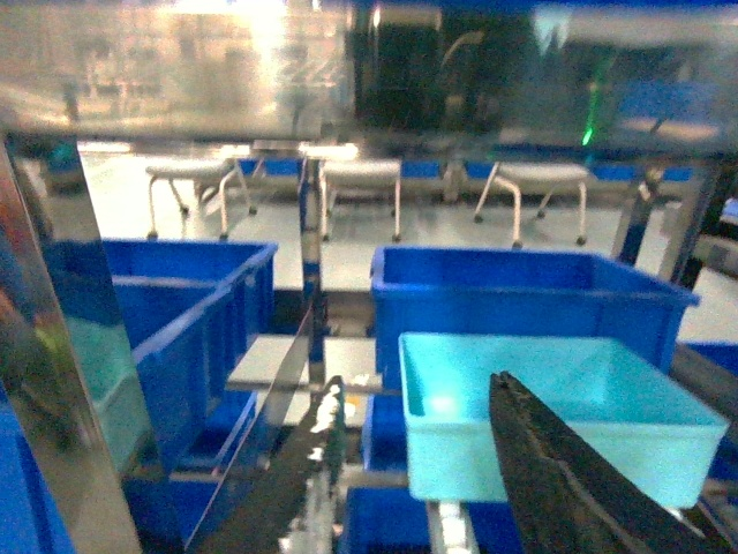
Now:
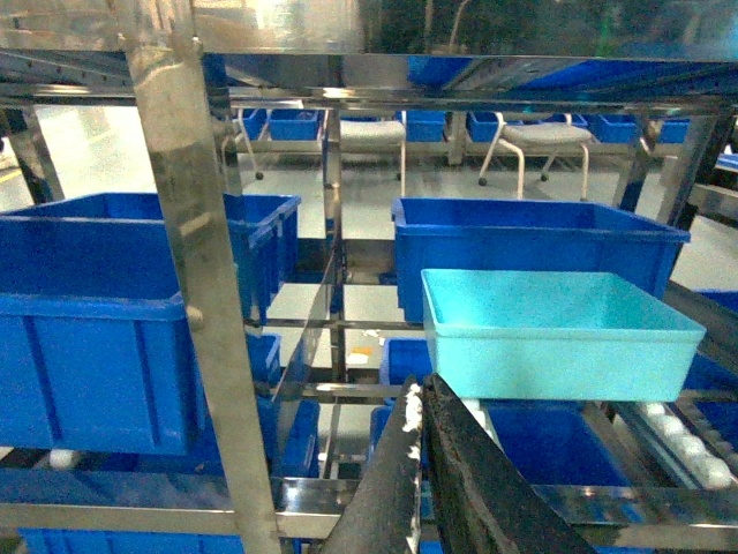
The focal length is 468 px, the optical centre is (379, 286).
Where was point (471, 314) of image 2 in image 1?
[455, 384]
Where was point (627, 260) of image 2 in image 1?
[630, 324]
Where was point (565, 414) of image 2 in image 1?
hidden
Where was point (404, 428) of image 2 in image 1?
on the gripper
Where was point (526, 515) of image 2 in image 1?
on the gripper
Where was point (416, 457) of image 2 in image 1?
on the gripper
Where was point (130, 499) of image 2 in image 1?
out of view
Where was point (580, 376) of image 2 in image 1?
hidden
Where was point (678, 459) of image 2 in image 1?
out of view
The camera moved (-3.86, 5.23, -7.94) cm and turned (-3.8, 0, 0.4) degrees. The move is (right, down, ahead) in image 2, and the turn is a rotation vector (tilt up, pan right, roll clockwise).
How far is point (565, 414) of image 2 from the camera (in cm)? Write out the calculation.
In image 1: hidden, so can't triangulate
Depth by eye ≈ 96.2 cm
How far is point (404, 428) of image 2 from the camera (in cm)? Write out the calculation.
In image 1: it moves with the camera, so can't triangulate
Depth by eye ≈ 8.0 cm
